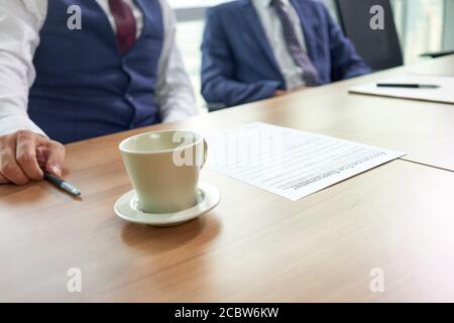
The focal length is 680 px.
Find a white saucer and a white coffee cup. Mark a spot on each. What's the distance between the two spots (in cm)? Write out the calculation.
White saucer: at (167, 218), depth ≈ 86.9 cm
White coffee cup: at (164, 169), depth ≈ 85.5 cm
Offset across the image ≈ 6.3 cm
Depth offset = 86.9 − 85.5 = 1.4 cm
Straight-line distance = √(offset across the image² + depth offset²) = √(6.3² + 1.4²) = 6.5 cm
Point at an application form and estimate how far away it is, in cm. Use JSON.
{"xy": [289, 158], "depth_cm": 108.8}
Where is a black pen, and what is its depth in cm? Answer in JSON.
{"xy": [408, 85], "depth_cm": 157.3}
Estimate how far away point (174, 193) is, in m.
0.876
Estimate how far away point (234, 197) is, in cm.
96.9
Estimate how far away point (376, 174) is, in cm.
100.8
